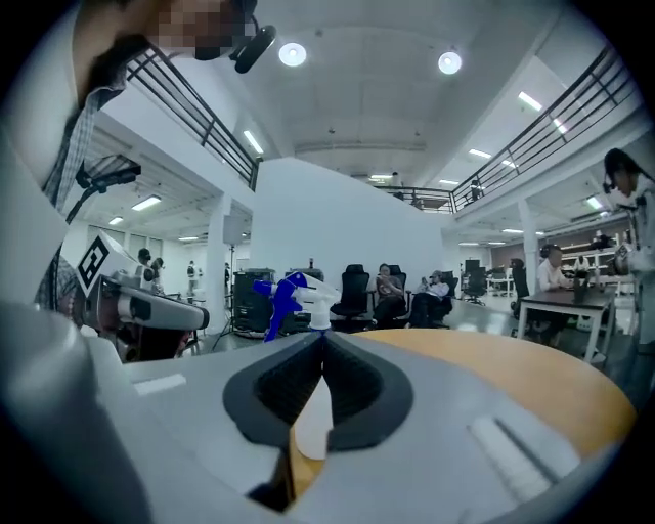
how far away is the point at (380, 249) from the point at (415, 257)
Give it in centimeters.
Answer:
64.3
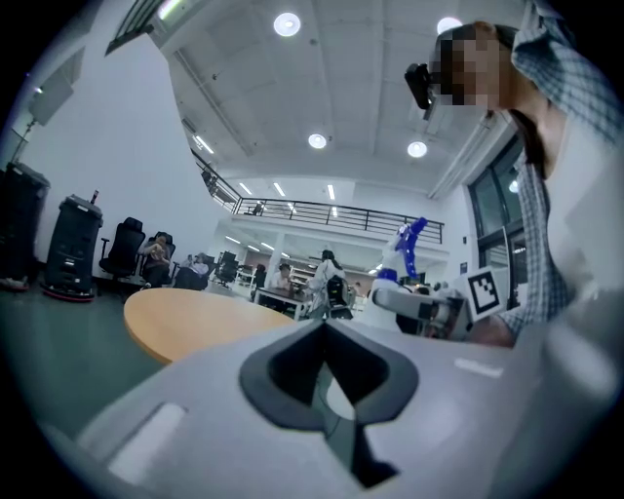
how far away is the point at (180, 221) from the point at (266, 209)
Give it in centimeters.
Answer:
342.1
